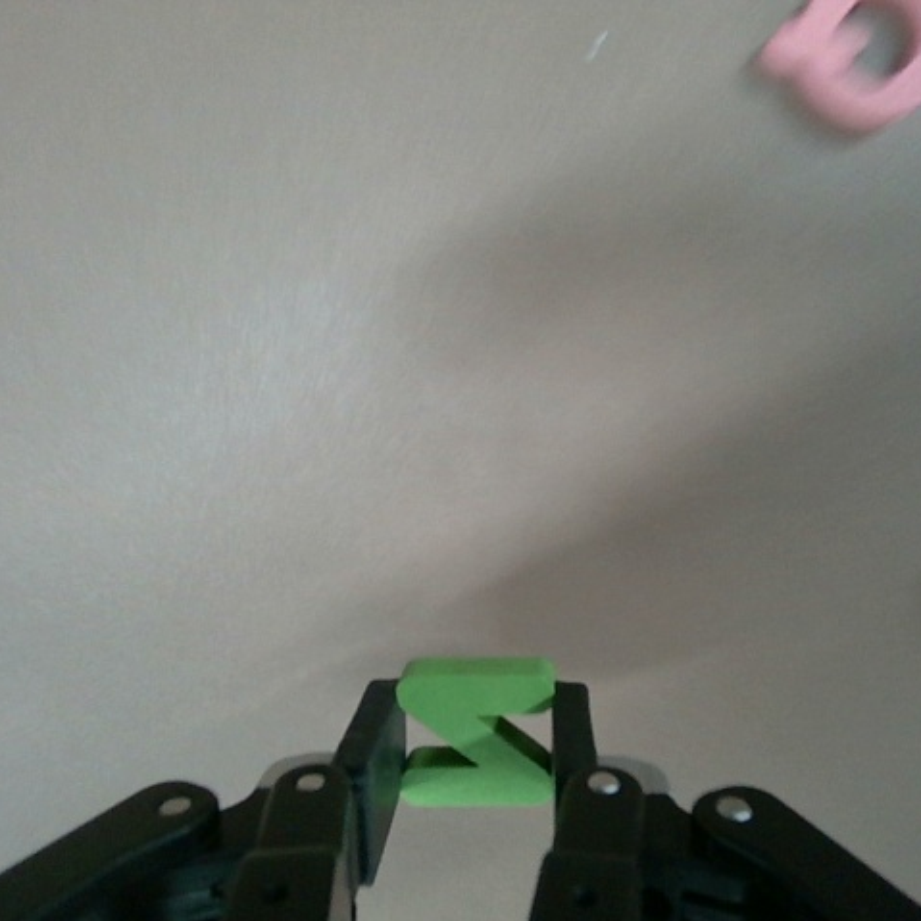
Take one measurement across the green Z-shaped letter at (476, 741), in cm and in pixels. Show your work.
True size ≈ 3.1 cm
Edges: (476, 660), (476, 804)
Apparent size = 804 − 660 = 144 px
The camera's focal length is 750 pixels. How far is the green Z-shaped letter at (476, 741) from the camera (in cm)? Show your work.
Depth = focal length × true size / apparent size = 750 × 3.1 / 144 = 16.1 cm
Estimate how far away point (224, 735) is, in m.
0.206
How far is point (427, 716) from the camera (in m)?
0.155
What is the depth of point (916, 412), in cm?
18.0
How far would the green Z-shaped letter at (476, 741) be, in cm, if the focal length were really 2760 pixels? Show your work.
Depth = focal length × true size / apparent size = 2760 × 3.1 / 144 = 59.4 cm
